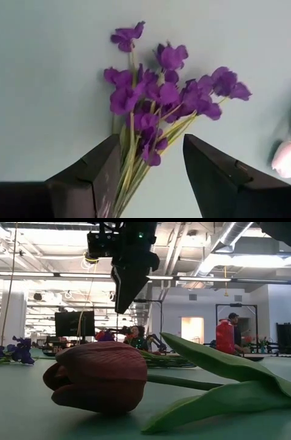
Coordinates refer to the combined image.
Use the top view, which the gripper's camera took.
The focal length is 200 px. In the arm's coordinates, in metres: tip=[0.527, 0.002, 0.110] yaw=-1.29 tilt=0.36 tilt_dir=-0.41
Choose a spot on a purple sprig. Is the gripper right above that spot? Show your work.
Purple sprig: pixel (165, 91)
Going straight down, the gripper lands at: (128, 124)
Error right in the picture ≈ 0.026 m
Error up in the picture ≈ 0.030 m
Picture right, in the arm's axes = (cos(yaw), sin(yaw)) = (cos(-1.29), sin(-1.29)) = (0.277, -0.961)
Picture up, in the arm's axes = (-sin(yaw), cos(yaw)) = (0.961, 0.277)
Move = error right * picture right + error up * picture up = 0.026 * (0.277, -0.961) + 0.030 * (0.961, 0.277) = (0.036, -0.017) m
New position = tip + move = (0.527, 0.002) + (0.036, -0.017) = (0.563, -0.015) m
Distance to move = sqrt(0.036^2 + (-0.017)^2) = 0.040 m
Lined up (within 0.02 m)? 0.040 >= 0.02, so no
